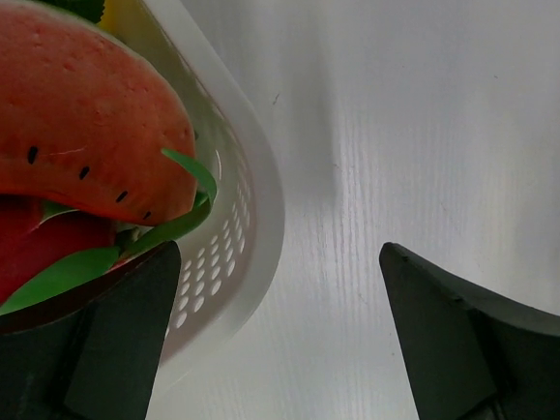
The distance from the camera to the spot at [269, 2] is 19.7 centimeters.
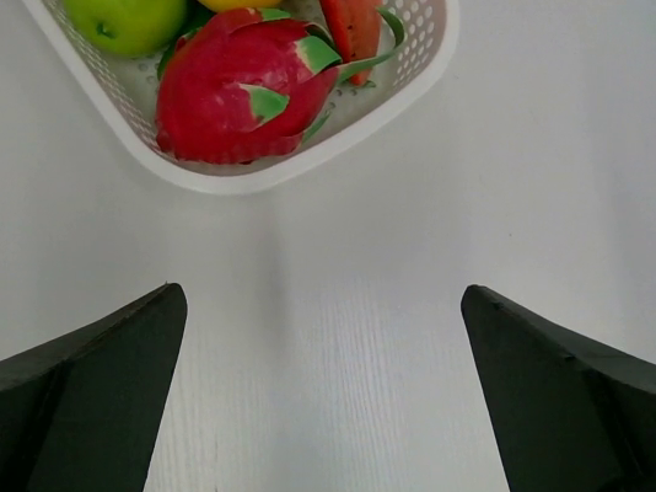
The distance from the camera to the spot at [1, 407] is 6.6 centimeters.
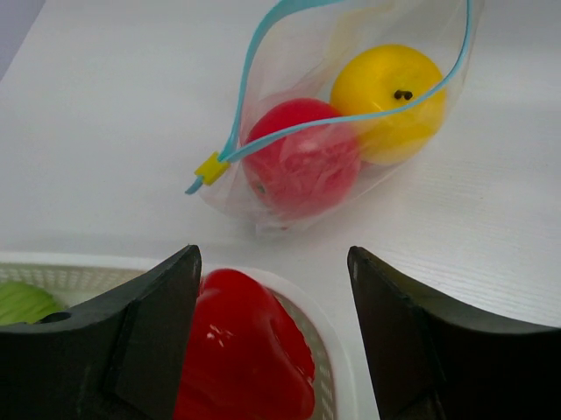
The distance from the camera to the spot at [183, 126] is 36.3 centimeters.
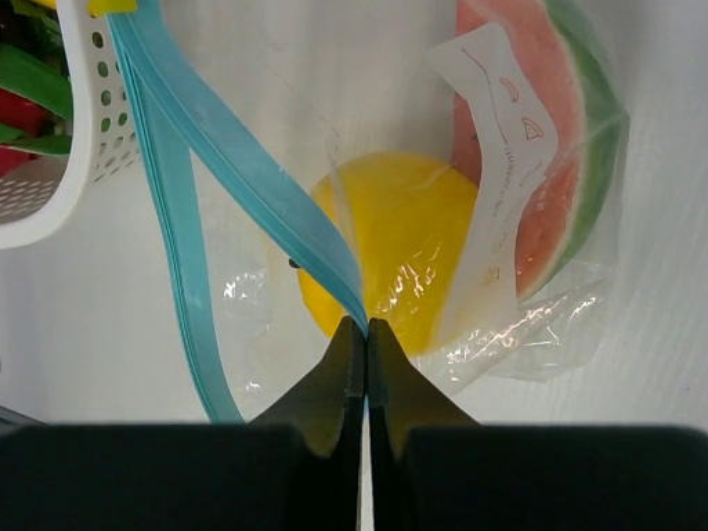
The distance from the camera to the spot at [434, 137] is 25.6 centimeters.
